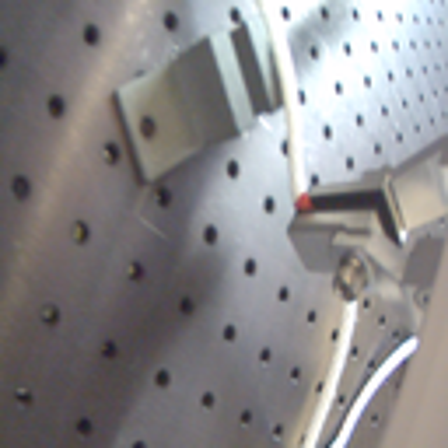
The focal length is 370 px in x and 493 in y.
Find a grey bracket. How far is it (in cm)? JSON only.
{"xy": [215, 89], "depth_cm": 12.7}
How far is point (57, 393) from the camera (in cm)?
11.6
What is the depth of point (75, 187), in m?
0.120
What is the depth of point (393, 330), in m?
0.252
